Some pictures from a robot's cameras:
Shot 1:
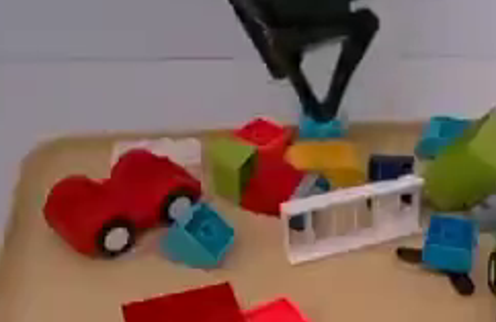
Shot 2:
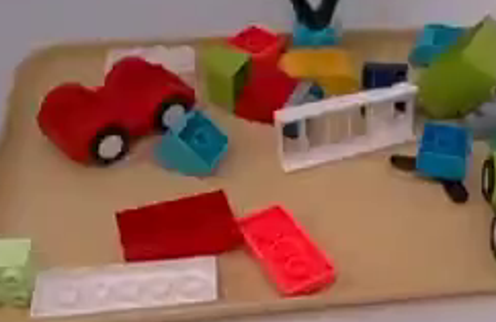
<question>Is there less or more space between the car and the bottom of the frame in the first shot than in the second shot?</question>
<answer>Less.</answer>
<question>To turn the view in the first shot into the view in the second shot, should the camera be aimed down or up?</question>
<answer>Down.</answer>
